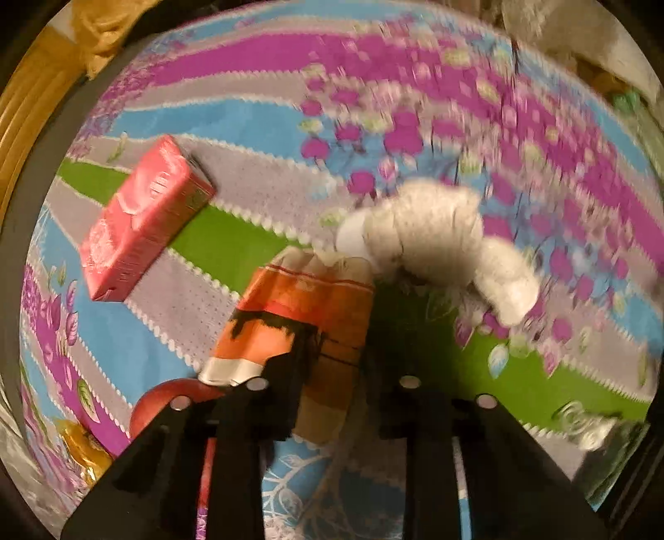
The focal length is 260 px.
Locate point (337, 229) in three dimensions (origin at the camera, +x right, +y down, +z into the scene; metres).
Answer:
(0.002, -0.025, 0.141)

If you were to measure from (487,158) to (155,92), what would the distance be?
39.1 cm

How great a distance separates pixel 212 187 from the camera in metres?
0.158

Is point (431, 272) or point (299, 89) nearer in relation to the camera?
point (431, 272)

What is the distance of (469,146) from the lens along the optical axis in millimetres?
138

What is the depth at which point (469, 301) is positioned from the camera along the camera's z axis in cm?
12.3

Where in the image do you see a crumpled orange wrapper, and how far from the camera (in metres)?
(299, 307), 0.110 metres

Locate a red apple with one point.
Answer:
(165,398)

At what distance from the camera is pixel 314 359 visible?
10.3cm

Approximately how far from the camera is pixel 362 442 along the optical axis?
0.117m

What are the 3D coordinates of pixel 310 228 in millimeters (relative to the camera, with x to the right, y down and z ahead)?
(-13, -27, 146)

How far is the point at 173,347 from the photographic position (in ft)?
0.478

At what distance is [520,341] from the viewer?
0.380 feet

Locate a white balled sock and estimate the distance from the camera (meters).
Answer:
(439, 232), 0.099 meters

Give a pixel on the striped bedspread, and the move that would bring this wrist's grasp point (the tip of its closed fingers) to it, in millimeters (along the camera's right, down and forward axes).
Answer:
[257,121], offset (-59, -154, 34)

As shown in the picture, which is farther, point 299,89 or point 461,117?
point 299,89

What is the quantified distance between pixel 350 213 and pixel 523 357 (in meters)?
0.135

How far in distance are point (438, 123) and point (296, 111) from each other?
0.103 meters

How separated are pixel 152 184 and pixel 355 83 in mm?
169

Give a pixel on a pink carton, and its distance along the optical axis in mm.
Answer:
[140,219], 131 mm

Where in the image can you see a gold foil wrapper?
(83, 448)

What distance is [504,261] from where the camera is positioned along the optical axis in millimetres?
109

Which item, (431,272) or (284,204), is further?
(284,204)
